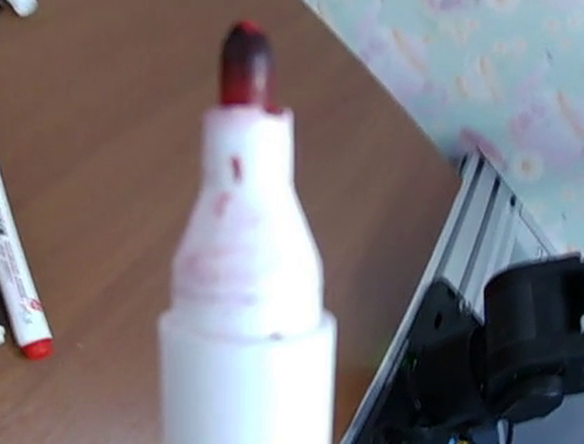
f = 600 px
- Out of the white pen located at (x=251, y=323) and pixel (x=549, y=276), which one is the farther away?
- Pixel (x=549, y=276) is the more distant one.
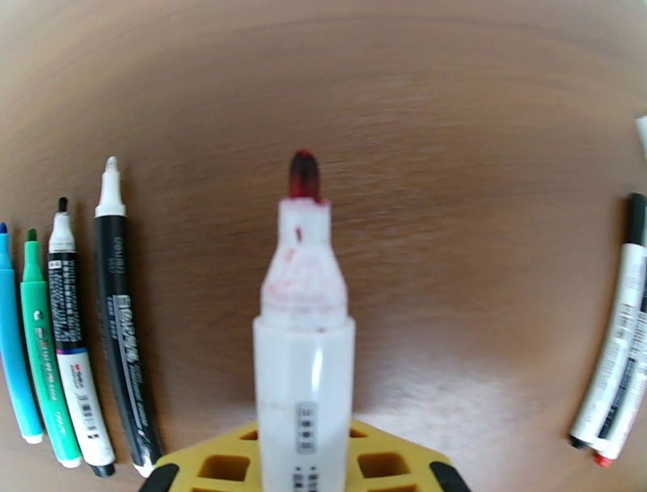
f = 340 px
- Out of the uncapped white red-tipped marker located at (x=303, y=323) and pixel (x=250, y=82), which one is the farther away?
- Pixel (x=250, y=82) is the more distant one.
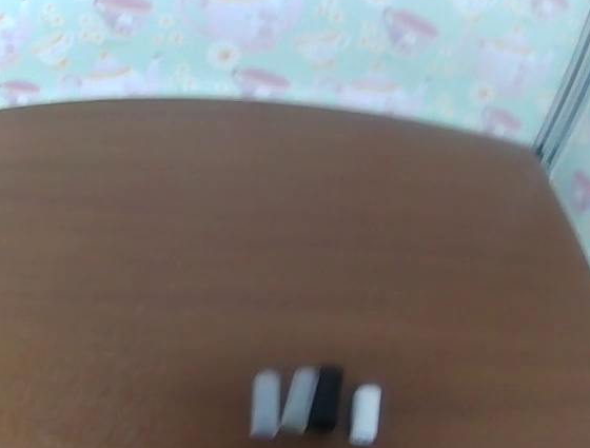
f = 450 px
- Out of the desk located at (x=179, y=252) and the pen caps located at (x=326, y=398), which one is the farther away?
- The desk is the more distant one.
